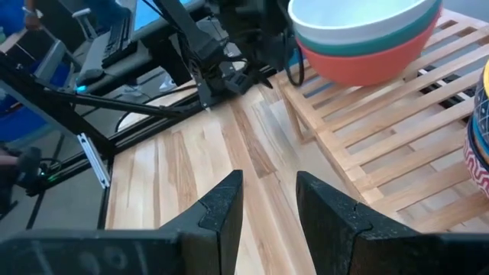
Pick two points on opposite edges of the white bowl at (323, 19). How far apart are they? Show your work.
True size ~ 11.0 cm
Edges: (294, 22), (411, 22)
Apparent size = 411 - 294 = 117 px
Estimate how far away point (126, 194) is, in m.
0.591
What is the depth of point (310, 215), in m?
0.086
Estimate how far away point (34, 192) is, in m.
0.705
